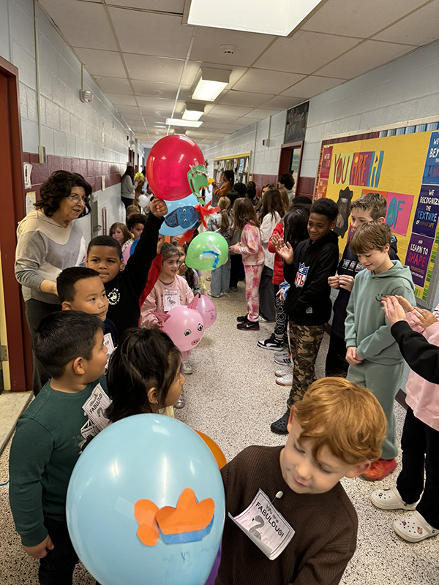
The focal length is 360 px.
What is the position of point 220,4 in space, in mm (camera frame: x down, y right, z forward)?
(-2058, 8, 2596)

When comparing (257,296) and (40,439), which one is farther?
(257,296)

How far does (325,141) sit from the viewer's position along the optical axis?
177 inches

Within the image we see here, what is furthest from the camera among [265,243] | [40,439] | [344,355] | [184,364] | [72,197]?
[265,243]

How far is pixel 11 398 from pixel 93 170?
136 inches

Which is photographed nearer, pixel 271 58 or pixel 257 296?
pixel 271 58

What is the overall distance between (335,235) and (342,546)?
1.88 metres

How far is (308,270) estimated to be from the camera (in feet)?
7.80

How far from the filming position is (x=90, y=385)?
1.14 metres

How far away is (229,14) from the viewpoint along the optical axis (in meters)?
2.61

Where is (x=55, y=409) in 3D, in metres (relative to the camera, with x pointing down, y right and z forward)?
(0.33, -0.47, 1.03)

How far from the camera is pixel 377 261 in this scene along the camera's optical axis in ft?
5.85

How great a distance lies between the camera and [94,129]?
16.5 ft

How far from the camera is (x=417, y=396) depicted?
5.15 feet

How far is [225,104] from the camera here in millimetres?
5883

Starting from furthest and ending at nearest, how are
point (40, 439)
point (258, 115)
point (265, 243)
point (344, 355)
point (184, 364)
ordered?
point (258, 115), point (265, 243), point (184, 364), point (344, 355), point (40, 439)

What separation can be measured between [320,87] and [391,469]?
164 inches

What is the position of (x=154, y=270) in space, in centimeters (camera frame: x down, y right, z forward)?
(-13, -38, 210)

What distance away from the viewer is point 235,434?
2.37 meters

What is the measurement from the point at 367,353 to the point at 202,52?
3.07 m

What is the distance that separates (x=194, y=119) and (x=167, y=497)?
25.7 ft

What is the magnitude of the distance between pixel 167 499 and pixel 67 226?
6.22 feet

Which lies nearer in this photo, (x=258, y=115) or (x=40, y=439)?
(x=40, y=439)
